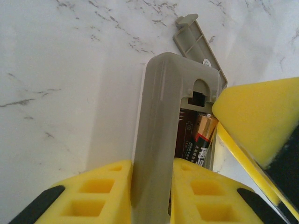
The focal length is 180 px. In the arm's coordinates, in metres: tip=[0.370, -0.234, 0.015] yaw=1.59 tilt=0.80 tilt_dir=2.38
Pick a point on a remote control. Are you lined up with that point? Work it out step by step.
Remote control: pixel (161, 116)
Spot straight below the gripper: (150, 168)
Gap right in the picture ~ -0.002 m
Gap up in the picture ~ 0.027 m
Picture right, in the arm's axes = (cos(yaw), sin(yaw)) = (cos(1.59), sin(1.59)) = (-0.019, 1.000)
Picture up, in the arm's axes = (-sin(yaw), cos(yaw)) = (-1.000, -0.019)
Move = gap right * picture right + gap up * picture up = -0.002 * (-0.019, 1.000) + 0.027 * (-1.000, -0.019) = (-0.027, -0.003) m
Goal = tip + move = (0.370, -0.234) + (-0.027, -0.003) = (0.343, -0.237) m
Length of the move = sqrt((-0.027)**2 + (-0.003)**2) = 0.027 m
Lined up (within 0.02 m)? 0.027 >= 0.02, so no
